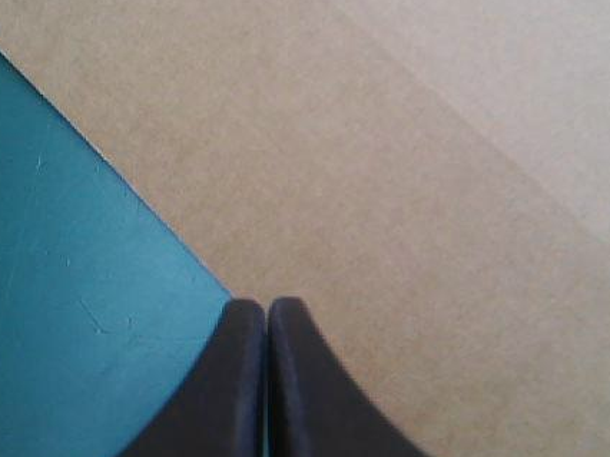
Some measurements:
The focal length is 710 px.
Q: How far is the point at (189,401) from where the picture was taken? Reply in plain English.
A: The depth is 8.7 cm.
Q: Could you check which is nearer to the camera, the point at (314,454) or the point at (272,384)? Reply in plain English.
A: The point at (314,454) is nearer the lens.
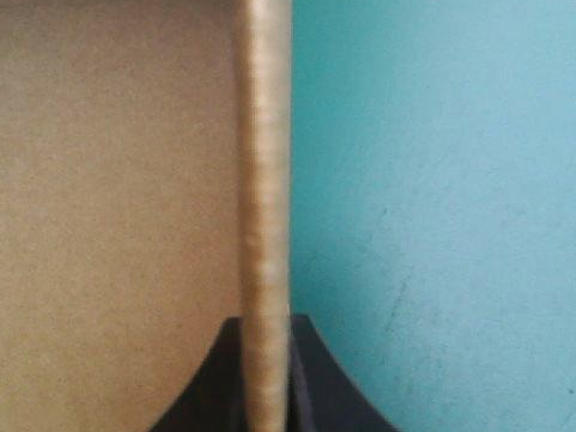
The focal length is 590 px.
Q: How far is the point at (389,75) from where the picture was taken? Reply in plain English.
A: The depth is 32.9 cm.
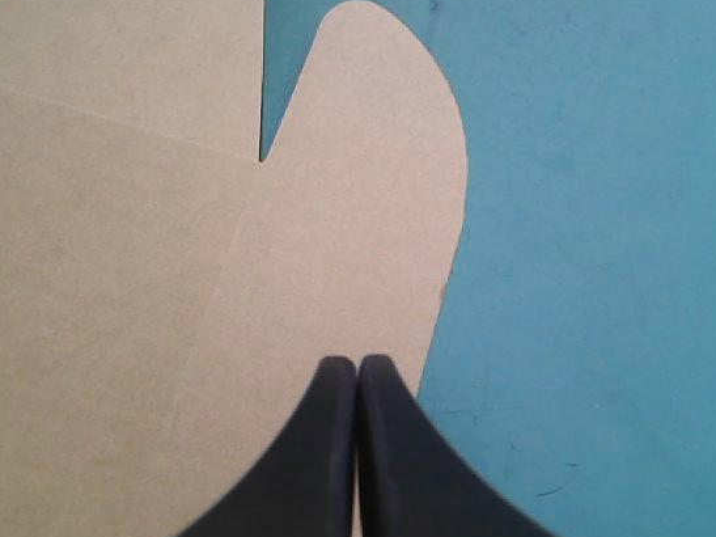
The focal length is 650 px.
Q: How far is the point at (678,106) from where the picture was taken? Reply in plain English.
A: The depth is 31.7 cm.
